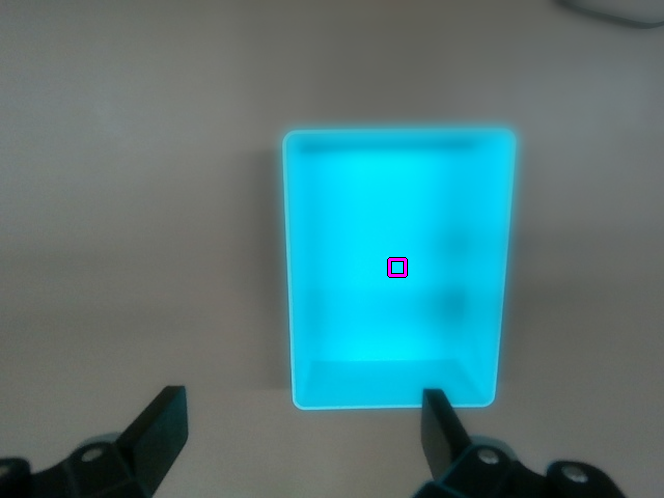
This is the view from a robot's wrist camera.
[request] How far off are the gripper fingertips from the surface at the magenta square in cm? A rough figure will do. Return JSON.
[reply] {"estimate_cm": 36}
